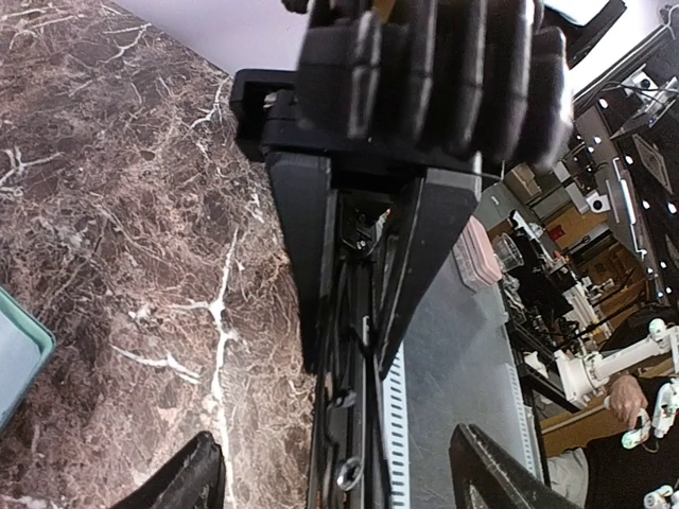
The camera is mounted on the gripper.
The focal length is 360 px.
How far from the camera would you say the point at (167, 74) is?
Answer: Somewhere near 43.0 cm.
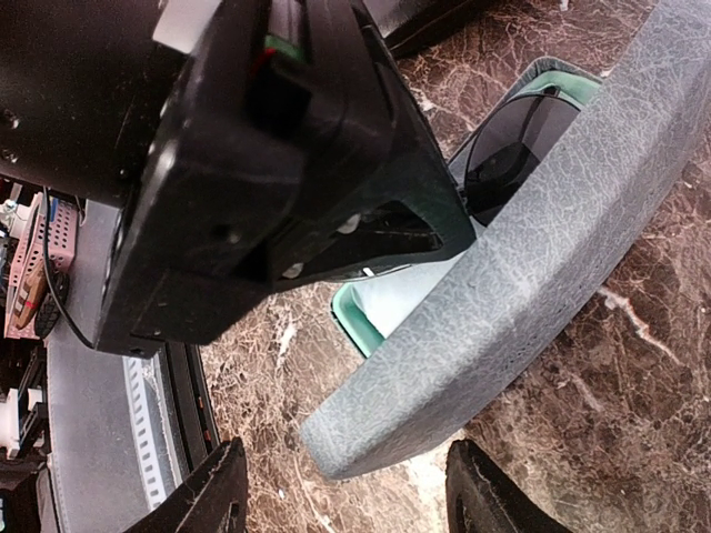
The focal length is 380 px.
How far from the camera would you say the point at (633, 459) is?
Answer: Somewhere near 9.9 cm.
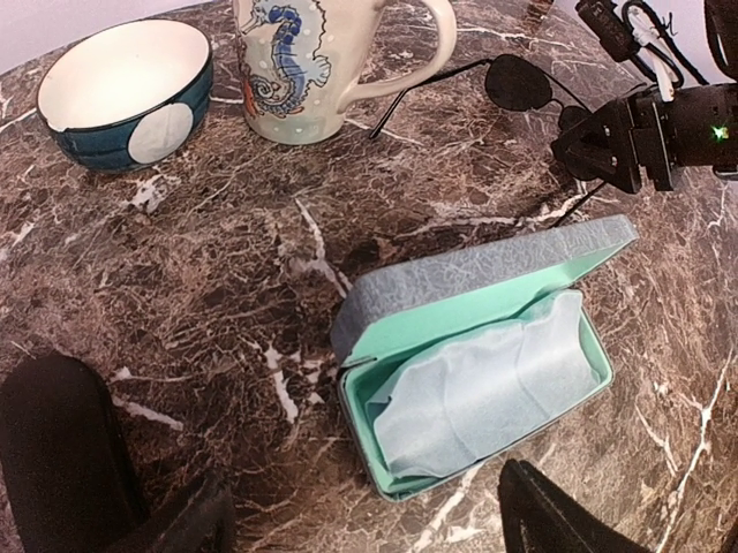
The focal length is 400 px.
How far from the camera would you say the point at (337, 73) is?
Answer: Somewhere near 20.4 cm.
